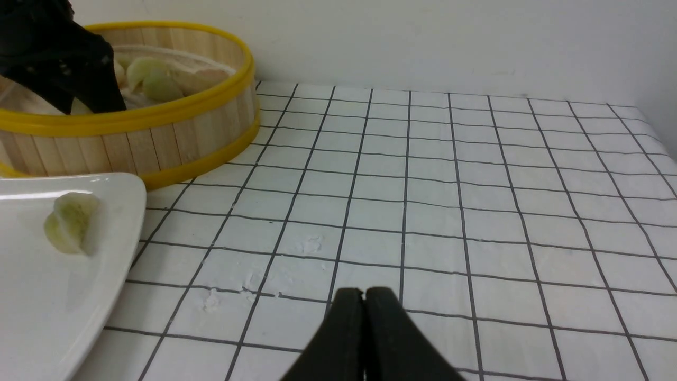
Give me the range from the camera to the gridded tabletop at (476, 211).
38.6 cm, roughly.
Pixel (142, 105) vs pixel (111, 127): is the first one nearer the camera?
no
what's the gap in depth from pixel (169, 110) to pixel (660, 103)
The gap is 18.3 cm.
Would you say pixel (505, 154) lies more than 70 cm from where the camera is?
no
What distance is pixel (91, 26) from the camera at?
Pixel (91, 26) sits about 52.9 cm away.
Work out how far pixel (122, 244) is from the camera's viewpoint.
It's 32.1 cm away.
